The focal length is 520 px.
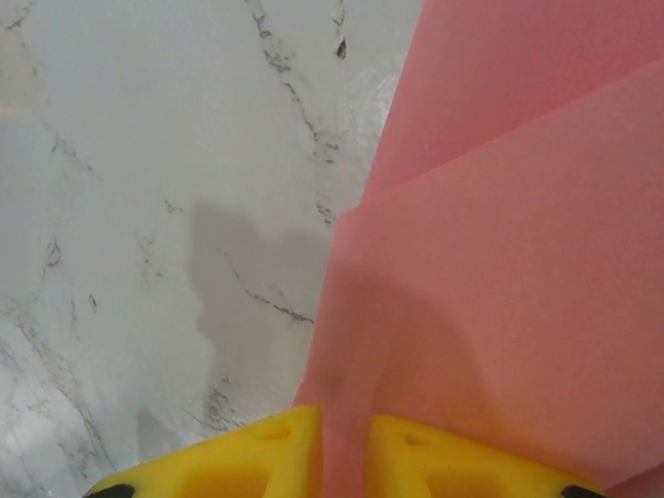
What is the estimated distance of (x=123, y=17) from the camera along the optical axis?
0.120 meters

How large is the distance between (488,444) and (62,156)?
0.455 feet

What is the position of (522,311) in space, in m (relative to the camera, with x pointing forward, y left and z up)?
(0.066, -0.024, -0.008)

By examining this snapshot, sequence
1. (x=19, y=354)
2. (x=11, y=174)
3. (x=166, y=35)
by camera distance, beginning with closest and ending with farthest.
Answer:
(x=166, y=35) → (x=11, y=174) → (x=19, y=354)

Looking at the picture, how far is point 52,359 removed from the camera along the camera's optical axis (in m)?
0.189

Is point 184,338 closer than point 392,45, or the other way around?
point 392,45

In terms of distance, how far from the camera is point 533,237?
6.3cm

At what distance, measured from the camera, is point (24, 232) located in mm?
184

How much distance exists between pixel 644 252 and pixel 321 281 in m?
0.054

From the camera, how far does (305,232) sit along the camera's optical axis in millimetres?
95

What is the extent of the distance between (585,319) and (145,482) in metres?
0.057

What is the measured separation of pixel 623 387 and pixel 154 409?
4.86 inches

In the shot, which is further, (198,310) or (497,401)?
(198,310)

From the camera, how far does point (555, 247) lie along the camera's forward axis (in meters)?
0.061

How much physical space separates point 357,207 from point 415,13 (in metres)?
0.031

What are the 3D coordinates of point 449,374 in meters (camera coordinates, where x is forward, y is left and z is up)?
(0.075, -0.017, -0.018)

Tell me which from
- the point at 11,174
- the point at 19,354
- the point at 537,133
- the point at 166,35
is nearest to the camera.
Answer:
the point at 537,133

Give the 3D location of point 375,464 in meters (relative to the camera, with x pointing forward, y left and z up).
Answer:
(0.081, -0.007, -0.033)

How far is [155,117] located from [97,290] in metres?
0.062

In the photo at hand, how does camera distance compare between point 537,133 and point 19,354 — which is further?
point 19,354

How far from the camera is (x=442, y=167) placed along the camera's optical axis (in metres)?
0.070

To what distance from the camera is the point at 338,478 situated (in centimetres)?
9.6

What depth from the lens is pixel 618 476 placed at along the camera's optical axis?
6.2 cm
